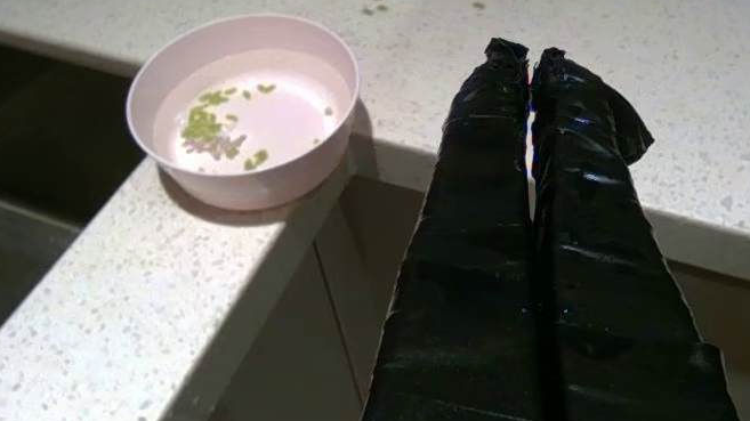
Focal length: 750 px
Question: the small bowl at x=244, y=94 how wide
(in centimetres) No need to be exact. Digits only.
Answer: 12

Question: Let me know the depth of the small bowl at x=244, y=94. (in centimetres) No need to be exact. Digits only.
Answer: 43

